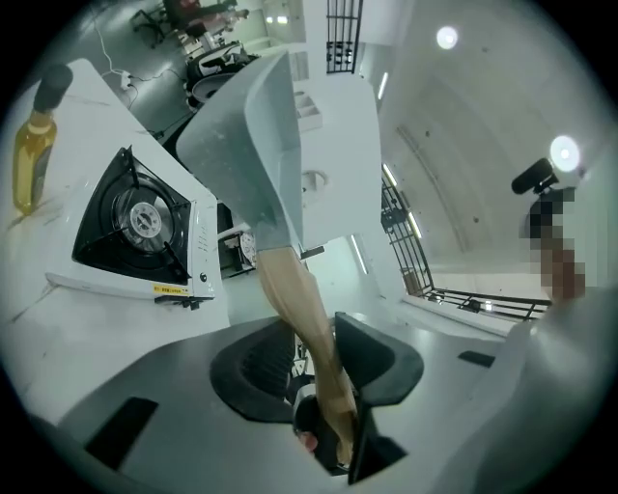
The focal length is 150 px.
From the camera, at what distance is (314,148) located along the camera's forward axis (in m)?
2.036

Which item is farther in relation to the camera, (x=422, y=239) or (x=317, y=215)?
(x=422, y=239)

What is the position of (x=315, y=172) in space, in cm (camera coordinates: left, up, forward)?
(-4.3, 103.3, 194.2)

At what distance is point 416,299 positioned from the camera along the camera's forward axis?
255.6 centimetres

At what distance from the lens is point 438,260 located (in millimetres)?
5261

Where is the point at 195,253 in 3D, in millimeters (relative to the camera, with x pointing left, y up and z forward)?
(268, -20, 282)

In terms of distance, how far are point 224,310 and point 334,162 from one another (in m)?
2.224

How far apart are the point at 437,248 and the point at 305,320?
24.449 feet

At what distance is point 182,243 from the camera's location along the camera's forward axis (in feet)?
0.816

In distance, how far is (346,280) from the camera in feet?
14.373

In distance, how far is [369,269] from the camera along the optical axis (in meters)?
4.115

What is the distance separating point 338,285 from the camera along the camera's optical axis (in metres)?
4.359

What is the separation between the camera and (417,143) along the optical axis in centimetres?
429.5

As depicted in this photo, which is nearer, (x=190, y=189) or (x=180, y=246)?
(x=180, y=246)

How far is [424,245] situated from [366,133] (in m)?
6.212

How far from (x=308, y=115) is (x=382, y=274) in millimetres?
3785
